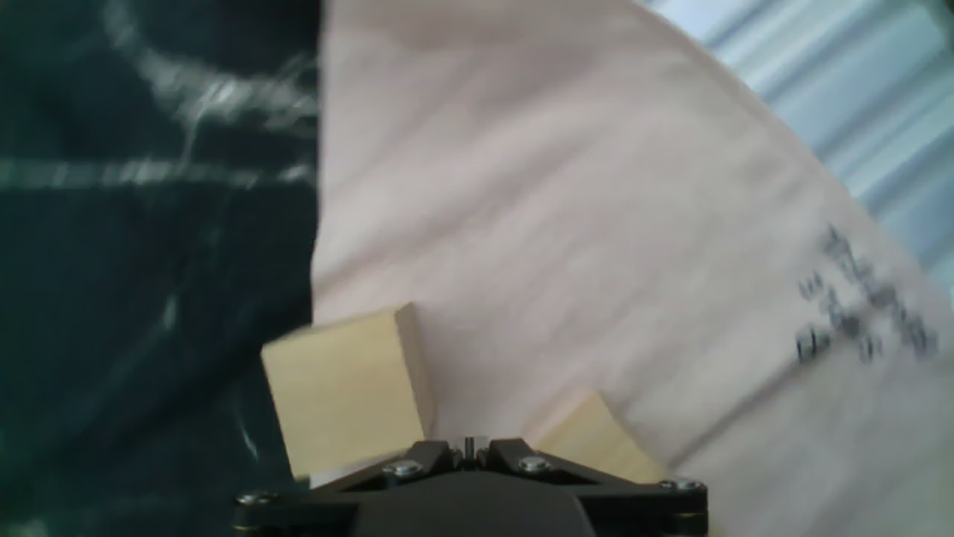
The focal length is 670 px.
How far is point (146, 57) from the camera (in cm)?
35.1
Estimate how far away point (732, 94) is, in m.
0.333
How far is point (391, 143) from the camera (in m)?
0.348
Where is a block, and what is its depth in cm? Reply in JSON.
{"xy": [352, 397], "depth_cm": 29.5}
